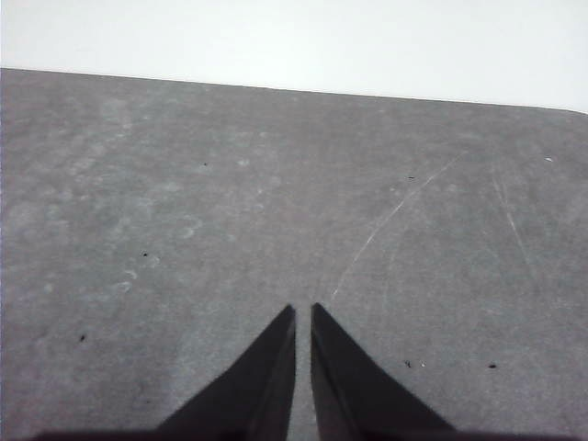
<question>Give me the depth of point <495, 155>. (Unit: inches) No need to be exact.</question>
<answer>Depth: 21 in.</answer>
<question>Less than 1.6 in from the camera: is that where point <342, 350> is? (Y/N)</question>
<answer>N</answer>
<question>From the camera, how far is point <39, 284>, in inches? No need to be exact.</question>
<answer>It's roughly 11 in from the lens.</answer>
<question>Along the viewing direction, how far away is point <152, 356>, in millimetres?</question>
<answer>Depth: 242 mm.</answer>
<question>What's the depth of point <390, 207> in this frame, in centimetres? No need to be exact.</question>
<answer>Maybe 40 cm.</answer>
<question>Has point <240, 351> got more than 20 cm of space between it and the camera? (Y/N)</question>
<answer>Y</answer>
